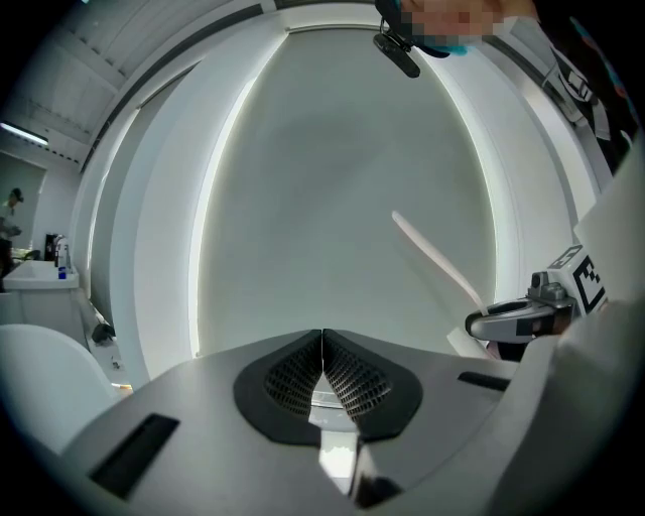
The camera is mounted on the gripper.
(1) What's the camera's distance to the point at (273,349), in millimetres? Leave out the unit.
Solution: 75
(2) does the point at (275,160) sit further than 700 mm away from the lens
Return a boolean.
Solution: False
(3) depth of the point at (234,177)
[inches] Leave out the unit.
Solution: 13.7
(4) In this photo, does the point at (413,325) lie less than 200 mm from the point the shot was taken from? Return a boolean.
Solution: False
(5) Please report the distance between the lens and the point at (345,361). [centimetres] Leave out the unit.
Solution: 7.9
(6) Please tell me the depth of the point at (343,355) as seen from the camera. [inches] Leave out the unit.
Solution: 3.2
